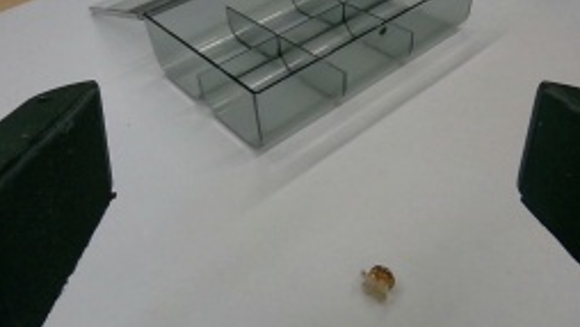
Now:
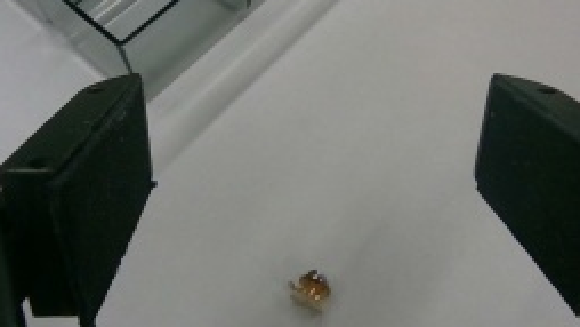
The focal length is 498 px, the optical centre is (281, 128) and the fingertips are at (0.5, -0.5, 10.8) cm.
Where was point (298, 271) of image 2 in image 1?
[368, 265]
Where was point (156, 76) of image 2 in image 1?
[273, 134]
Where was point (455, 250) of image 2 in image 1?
[504, 267]
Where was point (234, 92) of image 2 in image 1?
[327, 151]
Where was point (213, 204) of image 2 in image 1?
[304, 220]
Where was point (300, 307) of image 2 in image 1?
[367, 296]
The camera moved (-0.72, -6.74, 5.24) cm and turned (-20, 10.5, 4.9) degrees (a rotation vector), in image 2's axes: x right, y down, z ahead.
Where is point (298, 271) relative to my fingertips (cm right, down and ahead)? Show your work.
In image 1: (368, 265)
Lens distortion: small
With the camera's turn undone = (368, 265) rotated by (20, -10.5, -4.9) degrees = (277, 83)
Parallax in y = 83 - 271 = -188 px
Pixels from centre = 83 - 128 = -45 px
Depth = (focal length · move down - pixels from centre · move ahead) / parallax = (498 · (-6.74) - (-45) · 5.24) / (-188) = (-3356.52 - (-235.8)) / (-188) = -3120.72 / (-188) = 16.6 cm
Right of the camera = (x - centre x) · depth / focal length = (298 - 281) · 16.6 / 498 = 0.6 cm
Down from the camera = (y - centre y) · depth / focal length = (271 - 128) · 16.6 / 498 = 4.8 cm
Offset = (right, down, depth) - fingertips = (0.6, 4.8, 16.6) - (0.5, -0.5, 10.8) = (0.1, 5.3, 5.8) cm
Between the fingers? no
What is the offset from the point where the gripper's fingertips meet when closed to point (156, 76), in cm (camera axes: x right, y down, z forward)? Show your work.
In image 1: (273, 134)
Lens distortion: small
With the camera's turn undone = (273, 134) rotated by (20, -10.5, -4.9) degrees = (169, -44)
Parallax in y = -44 - 76 = -120 px
Pixels from centre = -44 - 128 = -172 px
Depth = (focal length · move down - pixels from centre · move ahead) / parallax = (498 · (-6.74) - (-172) · 5.24) / (-120) = (-3356.52 - (-901.28)) / (-120) = -2455.24 / (-120) = 20.5 cm
Right of the camera = (x - centre x) · depth / focal length = (156 - 281) · 20.5 / 498 = -5.1 cm
Down from the camera = (y - centre y) · depth / focal length = (76 - 128) · 20.5 / 498 = -2.1 cm
Offset = (right, down, depth) - fingertips = (-5.1, -2.1, 20.5) - (0.5, -0.5, 10.8) = (-5.6, -1.6, 9.7) cm
Between the fingers? no
